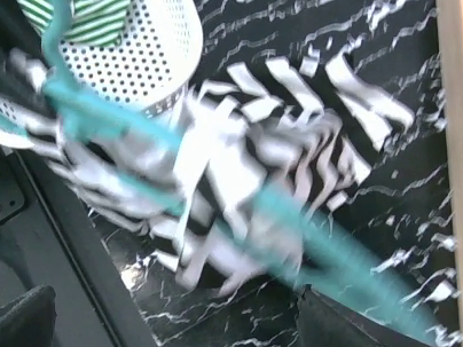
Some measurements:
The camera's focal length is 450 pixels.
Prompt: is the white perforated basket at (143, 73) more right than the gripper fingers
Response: No.

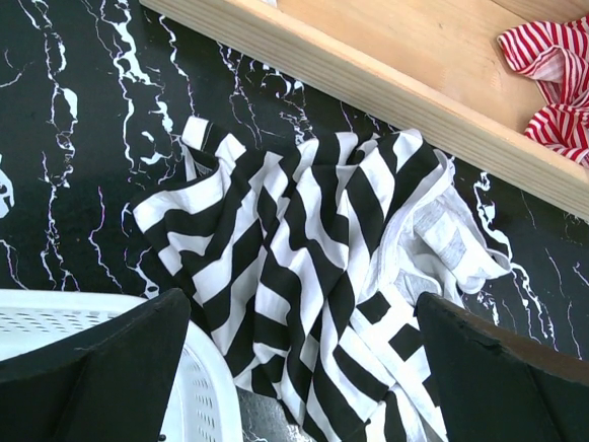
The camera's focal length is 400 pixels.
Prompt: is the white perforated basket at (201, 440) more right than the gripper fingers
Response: No.

